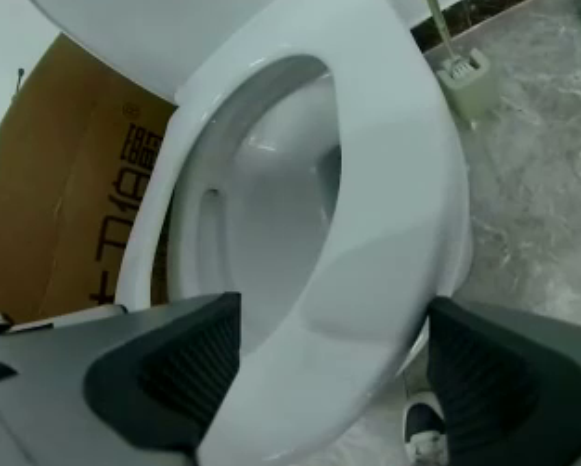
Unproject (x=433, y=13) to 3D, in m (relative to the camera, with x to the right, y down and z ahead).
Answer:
(0.217, -0.325, 0.305)

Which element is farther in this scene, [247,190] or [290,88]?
[247,190]

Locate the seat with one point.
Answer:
(387, 160)

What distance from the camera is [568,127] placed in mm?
340

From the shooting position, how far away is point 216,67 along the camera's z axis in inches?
12.70

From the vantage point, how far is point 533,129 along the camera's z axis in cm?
38.7

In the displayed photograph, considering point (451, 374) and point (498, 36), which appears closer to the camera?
point (451, 374)

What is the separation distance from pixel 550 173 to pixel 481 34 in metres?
0.39

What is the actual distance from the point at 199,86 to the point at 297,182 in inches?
8.16

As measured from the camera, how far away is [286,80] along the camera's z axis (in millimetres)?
326

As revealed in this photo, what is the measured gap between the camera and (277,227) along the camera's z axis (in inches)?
16.50

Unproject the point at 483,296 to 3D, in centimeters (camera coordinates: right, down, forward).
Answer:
(32.6, 12.5, 43.1)

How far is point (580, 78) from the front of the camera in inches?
12.49

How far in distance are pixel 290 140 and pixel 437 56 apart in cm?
48.0

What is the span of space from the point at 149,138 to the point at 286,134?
267 millimetres

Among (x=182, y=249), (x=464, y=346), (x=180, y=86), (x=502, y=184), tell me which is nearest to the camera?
(x=464, y=346)

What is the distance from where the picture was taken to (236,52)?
297 mm

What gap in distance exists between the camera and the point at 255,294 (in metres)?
0.37
